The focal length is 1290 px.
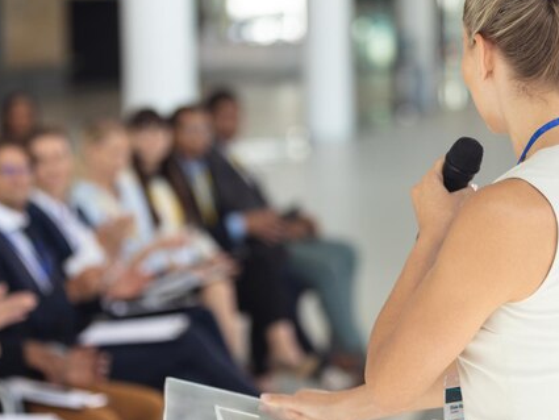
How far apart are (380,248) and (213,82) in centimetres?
2226

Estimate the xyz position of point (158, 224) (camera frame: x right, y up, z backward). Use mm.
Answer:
(-547, -65, -5854)

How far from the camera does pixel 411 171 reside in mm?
14039

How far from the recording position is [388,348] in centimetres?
165

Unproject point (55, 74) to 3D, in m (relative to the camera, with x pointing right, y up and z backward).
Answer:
(-4.32, 2.62, -25.01)

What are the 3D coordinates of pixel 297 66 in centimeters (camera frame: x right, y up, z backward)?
(47, 366, -3290)

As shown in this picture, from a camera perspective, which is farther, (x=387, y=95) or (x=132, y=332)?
(x=387, y=95)

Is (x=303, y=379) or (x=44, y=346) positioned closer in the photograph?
(x=44, y=346)

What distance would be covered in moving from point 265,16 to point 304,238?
81.1 ft

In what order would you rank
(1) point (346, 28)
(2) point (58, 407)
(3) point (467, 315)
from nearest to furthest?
(3) point (467, 315) → (2) point (58, 407) → (1) point (346, 28)

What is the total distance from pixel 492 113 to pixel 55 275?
3.03 meters

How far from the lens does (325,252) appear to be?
6.36 meters

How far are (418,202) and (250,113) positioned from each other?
20.4 m

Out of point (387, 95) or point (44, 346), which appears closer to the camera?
point (44, 346)

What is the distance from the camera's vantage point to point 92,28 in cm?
2311

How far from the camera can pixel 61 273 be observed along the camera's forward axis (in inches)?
190

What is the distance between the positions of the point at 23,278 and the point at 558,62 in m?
2.90

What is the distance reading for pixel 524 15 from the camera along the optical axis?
5.22 feet

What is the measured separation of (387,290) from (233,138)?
1.47 m

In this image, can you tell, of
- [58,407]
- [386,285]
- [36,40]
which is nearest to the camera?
[58,407]

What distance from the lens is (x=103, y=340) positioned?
15.0 ft

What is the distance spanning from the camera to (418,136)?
715 inches

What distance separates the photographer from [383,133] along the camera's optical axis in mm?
18540
